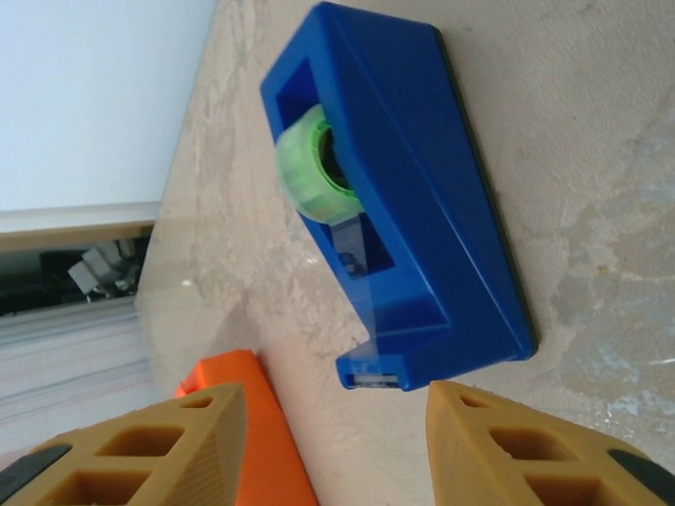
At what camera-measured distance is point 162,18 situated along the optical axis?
1.472 ft

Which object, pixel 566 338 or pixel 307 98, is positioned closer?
pixel 566 338

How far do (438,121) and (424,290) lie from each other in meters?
0.069

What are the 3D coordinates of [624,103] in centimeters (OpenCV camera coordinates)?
(9.5, -4.8, 13.5)

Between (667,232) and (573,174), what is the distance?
0.115ft

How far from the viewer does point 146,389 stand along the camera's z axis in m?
0.894

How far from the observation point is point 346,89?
0.148 m

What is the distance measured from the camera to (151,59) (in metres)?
0.489

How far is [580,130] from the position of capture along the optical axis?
0.480ft

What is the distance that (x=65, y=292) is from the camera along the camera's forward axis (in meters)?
2.995

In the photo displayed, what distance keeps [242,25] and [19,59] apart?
27.0 centimetres

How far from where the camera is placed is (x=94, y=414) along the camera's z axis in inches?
32.77

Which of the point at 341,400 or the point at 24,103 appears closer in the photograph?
the point at 341,400

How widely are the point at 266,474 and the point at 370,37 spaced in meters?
0.323

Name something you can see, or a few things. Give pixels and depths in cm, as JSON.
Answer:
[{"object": "blue plastic tape dispenser", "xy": [422, 178], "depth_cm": 15.5}]

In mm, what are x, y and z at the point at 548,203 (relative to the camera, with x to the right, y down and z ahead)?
(82, -18, 159)

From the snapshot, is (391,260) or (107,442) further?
(391,260)

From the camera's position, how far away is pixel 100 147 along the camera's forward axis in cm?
59.0
